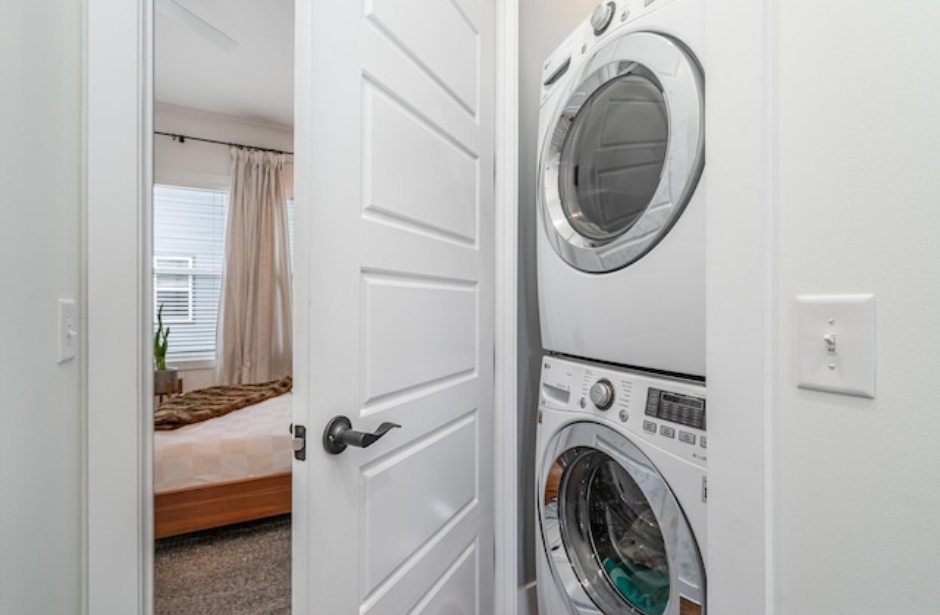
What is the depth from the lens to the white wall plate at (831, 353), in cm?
52.4
